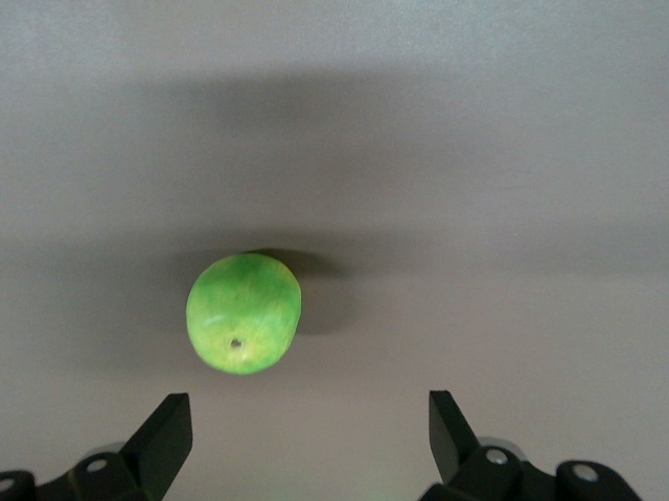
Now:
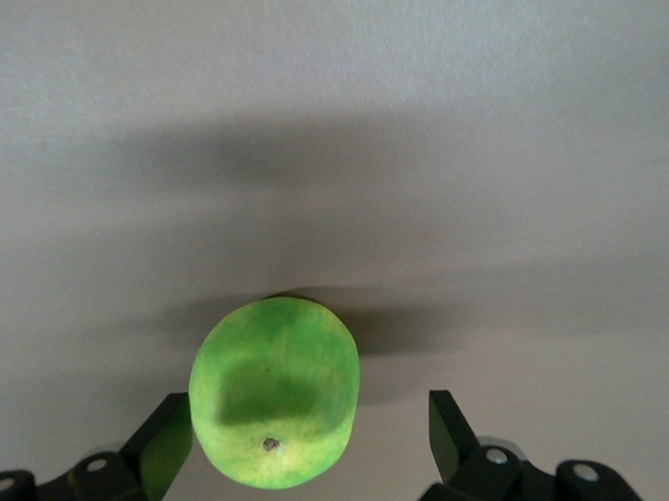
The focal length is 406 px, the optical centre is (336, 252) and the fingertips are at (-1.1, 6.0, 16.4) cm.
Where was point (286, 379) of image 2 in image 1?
[247, 303]
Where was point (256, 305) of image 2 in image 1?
[235, 256]
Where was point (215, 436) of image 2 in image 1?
[201, 335]
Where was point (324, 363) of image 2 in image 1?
[274, 297]
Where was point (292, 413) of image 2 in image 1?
[250, 324]
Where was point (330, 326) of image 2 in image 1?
[282, 275]
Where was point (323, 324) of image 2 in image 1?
[277, 274]
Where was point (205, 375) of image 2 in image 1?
[198, 297]
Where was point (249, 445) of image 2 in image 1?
[222, 342]
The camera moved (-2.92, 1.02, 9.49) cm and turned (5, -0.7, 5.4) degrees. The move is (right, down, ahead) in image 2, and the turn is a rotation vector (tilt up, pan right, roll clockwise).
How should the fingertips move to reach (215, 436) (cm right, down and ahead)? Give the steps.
Match in image 1: (201, 335)
Lens distortion: small
Corrected for the turn = (201, 335) rotated by (-5, 0.7, -5.4) degrees = (214, 385)
Parallax in y = 385 - 436 = -51 px
Pixels from centre = 385 - 252 = 133 px
Depth = (focal length · move down - pixels from centre · move ahead) / parallax = (406 · 1.02 - 133 · 9.49) / (-51) = (414.12 - 1262.17) / (-51) = -848.05 / (-51) = 16.6 cm
Right of the camera = (x - centre x) · depth / focal length = (215 - 336) · 16.6 / 406 = -4.9 cm
Down from the camera = (y - centre y) · depth / focal length = (436 - 252) · 16.6 / 406 = 7.5 cm
Offset = (right, down, depth) - fingertips = (-4.9, 7.5, 16.6) - (-1.1, 6.0, 16.4) = (-3.8, 1.5, 0.2) cm
Between the fingers? maybe
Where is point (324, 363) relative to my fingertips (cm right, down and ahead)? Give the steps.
Match in image 1: (274, 297)
Lens distortion: small
Corrected for the turn = (274, 297) rotated by (-5, 0.7, -5.4) degrees = (284, 339)
Parallax in x = 284 - 324 = -40 px
Pixels from centre = 284 - 336 = -52 px
Depth = (focal length · move right - pixels from centre · move ahead) / parallax = (406 · (-2.92) - (-52) · 9.49) / (-40) = (-1185.52 - (-493.48)) / (-40) = -692.04 / (-40) = 17.3 cm
Right of the camera = (x - centre x) · depth / focal length = (324 - 336) · 17.3 / 406 = -0.5 cm
Down from the camera = (y - centre y) · depth / focal length = (363 - 252) · 17.3 / 406 = 4.7 cm
Offset = (right, down, depth) - fingertips = (-0.5, 4.7, 17.3) - (-1.1, 6.0, 16.4) = (0.6, -1.3, 0.9) cm
Between the fingers? maybe
